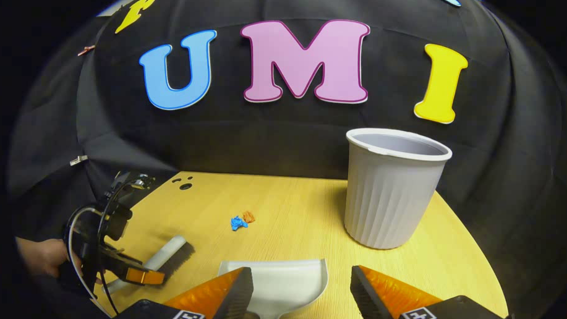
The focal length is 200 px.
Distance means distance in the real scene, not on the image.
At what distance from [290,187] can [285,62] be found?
442mm

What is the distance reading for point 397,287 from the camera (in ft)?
0.273

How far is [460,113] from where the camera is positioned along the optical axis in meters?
0.425

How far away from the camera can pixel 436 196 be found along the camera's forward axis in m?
0.522

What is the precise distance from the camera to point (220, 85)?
559mm

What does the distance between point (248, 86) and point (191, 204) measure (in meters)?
0.444

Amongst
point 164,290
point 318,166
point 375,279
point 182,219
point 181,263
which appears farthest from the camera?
point 318,166

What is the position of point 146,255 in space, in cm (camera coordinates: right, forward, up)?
(-35.3, 35.0, -25.0)

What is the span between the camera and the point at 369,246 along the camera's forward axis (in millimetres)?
360

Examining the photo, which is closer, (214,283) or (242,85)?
(214,283)

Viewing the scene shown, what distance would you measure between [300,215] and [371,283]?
16.26 inches

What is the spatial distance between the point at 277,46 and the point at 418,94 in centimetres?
42.5

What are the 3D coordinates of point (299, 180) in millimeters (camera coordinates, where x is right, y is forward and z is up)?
(56, 684, -84)

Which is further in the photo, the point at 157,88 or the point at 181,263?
the point at 157,88

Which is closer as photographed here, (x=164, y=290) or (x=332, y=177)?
(x=164, y=290)

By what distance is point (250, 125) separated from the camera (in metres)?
0.614

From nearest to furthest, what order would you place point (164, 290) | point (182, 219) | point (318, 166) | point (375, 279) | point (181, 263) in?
point (375, 279) → point (164, 290) → point (181, 263) → point (182, 219) → point (318, 166)

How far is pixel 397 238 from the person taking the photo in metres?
0.329

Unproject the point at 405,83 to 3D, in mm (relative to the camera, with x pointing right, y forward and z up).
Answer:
(334, 447, 260)

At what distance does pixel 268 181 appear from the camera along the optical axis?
2.267 ft

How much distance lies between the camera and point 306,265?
0.334 metres

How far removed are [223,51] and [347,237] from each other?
2.230ft

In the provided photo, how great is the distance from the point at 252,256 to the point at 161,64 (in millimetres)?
730
